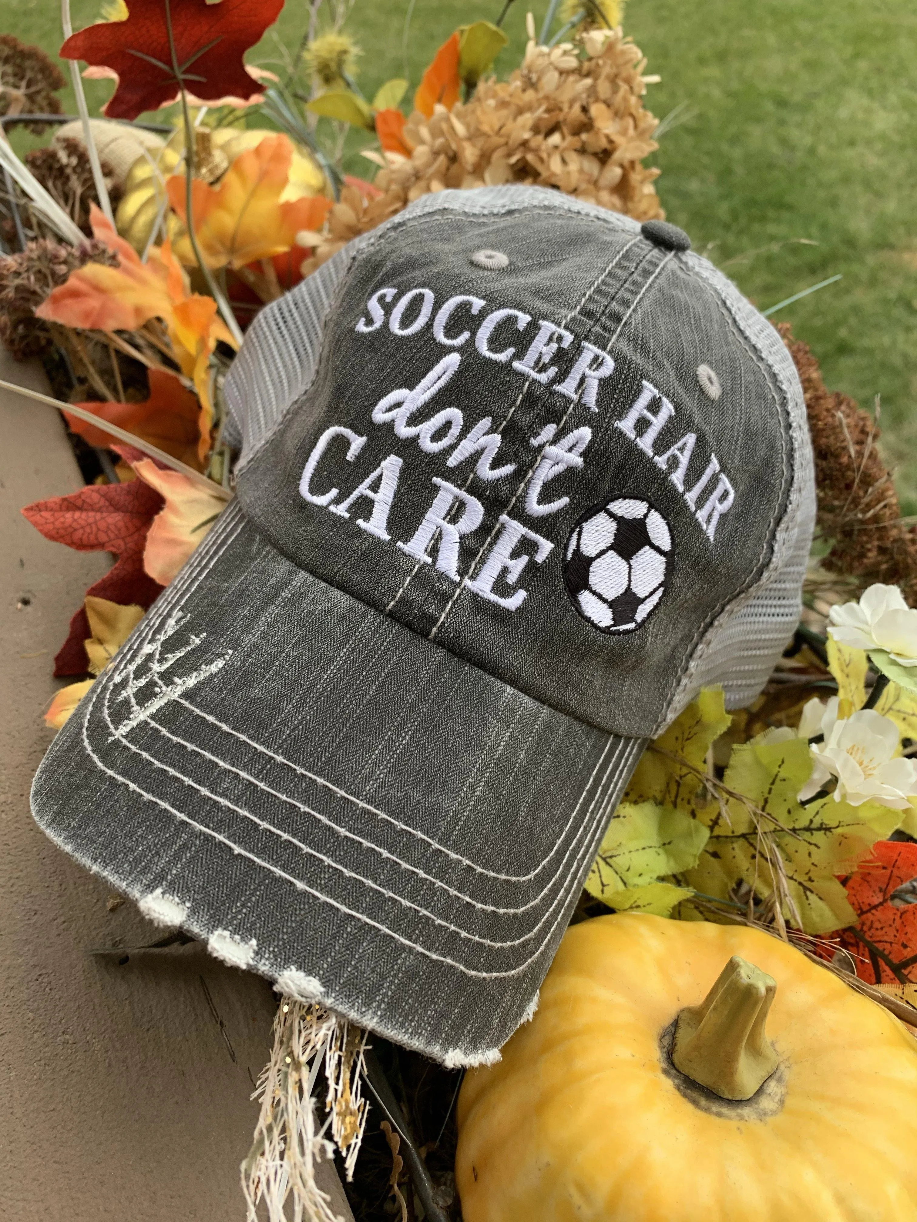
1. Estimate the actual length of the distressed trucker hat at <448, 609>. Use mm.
I'd say 260 mm.
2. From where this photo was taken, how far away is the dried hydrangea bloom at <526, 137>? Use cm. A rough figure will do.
About 53 cm.
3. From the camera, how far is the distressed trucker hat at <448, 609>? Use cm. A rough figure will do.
It's roughly 39 cm from the lens.
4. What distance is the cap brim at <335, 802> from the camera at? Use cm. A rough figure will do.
The cap brim at <335, 802> sits about 37 cm away.
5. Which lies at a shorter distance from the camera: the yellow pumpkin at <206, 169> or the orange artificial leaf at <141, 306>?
The orange artificial leaf is closer.
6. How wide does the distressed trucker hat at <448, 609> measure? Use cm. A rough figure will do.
About 15 cm, judging by the image.
